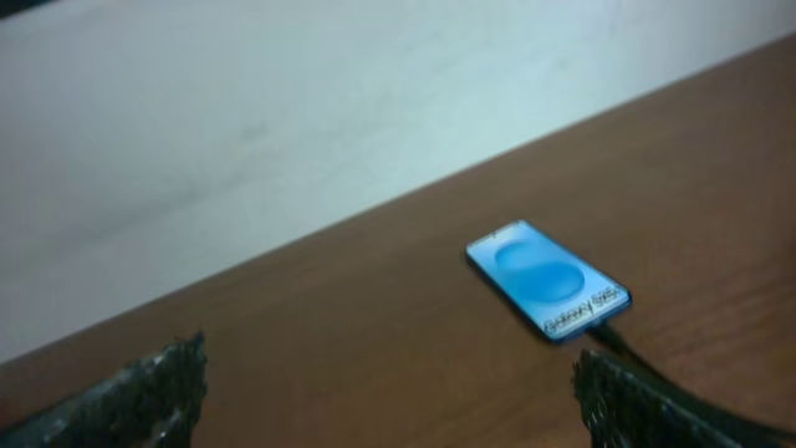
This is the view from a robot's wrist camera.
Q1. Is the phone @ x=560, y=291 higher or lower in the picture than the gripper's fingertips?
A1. Higher.

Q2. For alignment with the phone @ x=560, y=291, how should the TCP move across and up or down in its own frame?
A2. 13.6cm right, 12.8cm down.

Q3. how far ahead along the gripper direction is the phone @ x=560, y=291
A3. Around 21.0cm.

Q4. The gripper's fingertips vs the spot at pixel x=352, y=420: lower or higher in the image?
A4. Higher.

